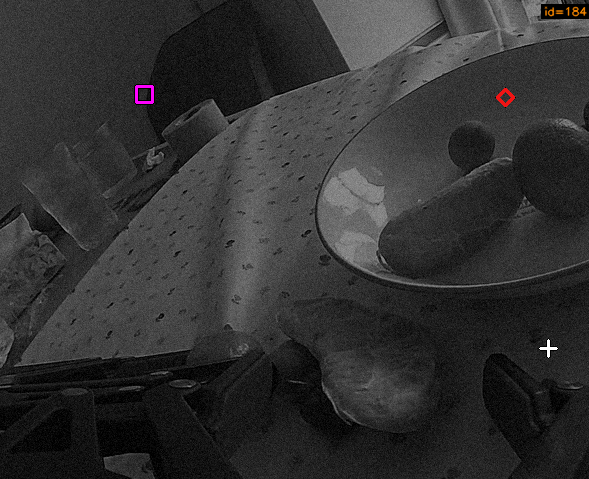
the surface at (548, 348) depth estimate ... 15.8 centimeters
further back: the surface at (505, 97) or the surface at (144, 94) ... the surface at (144, 94)
